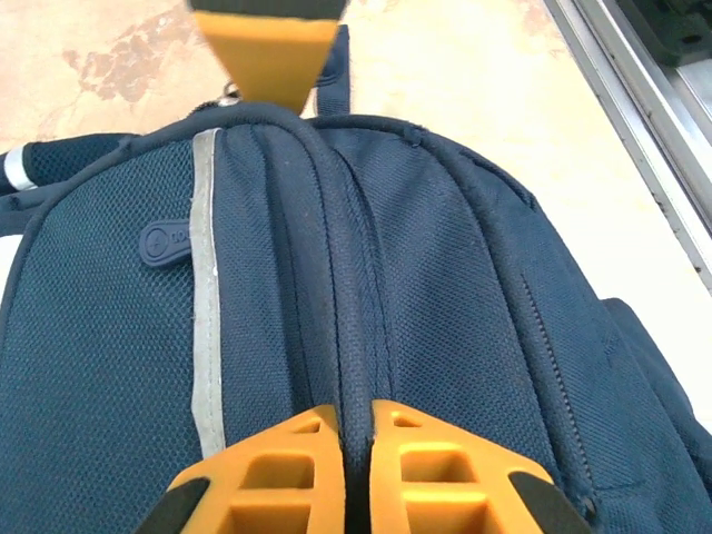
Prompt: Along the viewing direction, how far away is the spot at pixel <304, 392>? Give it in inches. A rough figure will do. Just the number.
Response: 4

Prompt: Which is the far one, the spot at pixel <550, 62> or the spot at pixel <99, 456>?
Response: spot at pixel <550, 62>

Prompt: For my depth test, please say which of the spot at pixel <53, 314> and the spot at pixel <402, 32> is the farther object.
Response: spot at pixel <402, 32>

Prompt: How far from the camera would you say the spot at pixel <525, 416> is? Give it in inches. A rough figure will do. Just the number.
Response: 4

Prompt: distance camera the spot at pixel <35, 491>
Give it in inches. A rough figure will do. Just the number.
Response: 5

